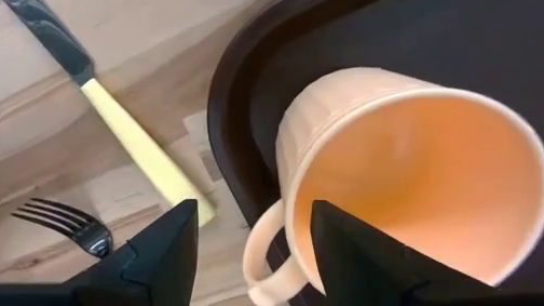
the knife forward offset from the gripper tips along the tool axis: 9.7 cm.
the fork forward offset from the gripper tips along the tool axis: 11.4 cm.
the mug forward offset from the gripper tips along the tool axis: 8.1 cm.
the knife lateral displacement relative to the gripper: 4.6 cm left.
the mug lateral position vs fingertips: 8.4 cm right.
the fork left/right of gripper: Left.
